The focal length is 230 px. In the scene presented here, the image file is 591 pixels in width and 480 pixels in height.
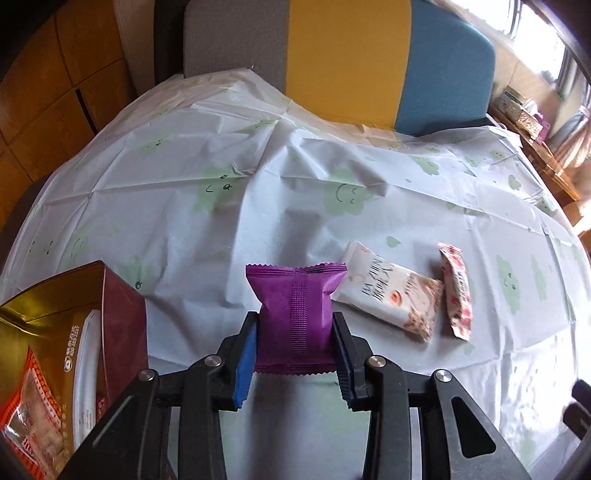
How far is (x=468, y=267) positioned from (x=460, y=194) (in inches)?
4.22

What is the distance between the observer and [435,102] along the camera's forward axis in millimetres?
520

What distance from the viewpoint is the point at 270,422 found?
0.377 ft

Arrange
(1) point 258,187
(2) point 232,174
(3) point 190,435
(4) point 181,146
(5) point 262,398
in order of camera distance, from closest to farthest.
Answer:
(3) point 190,435, (5) point 262,398, (1) point 258,187, (2) point 232,174, (4) point 181,146

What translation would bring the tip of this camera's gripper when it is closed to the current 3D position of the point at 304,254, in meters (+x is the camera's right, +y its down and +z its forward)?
(0.008, -0.037, 0.037)

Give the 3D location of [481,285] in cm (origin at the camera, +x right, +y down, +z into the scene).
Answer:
(18.3, 2.7, 16.4)

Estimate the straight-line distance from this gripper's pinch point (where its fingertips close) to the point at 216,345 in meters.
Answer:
0.055

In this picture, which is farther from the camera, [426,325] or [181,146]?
[181,146]

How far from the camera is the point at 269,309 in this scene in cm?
10.5

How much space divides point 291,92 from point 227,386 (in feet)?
2.566

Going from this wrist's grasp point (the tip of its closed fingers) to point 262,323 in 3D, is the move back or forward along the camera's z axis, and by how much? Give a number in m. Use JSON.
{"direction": "back", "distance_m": 0.028}

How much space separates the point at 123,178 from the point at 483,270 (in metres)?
0.435

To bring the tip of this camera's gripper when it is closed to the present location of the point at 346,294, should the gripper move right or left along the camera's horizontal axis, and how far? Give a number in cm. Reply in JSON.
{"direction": "right", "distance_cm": 3.4}

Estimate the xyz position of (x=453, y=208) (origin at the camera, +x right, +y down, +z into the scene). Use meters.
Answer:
(0.180, -0.056, 0.205)

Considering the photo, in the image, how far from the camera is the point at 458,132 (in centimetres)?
53.7

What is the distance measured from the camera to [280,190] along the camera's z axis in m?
0.196

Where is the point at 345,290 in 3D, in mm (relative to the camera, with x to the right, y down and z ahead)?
(33, 20, 142)

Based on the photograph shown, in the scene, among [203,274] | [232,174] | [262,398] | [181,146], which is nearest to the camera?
[262,398]

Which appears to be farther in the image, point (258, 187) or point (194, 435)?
point (258, 187)

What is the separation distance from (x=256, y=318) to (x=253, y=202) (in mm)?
107

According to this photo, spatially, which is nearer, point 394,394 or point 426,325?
point 394,394

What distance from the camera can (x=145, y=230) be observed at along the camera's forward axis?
0.180m

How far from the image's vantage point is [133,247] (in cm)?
17.1

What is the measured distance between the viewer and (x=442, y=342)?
139mm

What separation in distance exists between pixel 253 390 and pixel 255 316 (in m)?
0.059

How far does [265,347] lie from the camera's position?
9.9 centimetres

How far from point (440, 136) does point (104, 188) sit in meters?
0.899
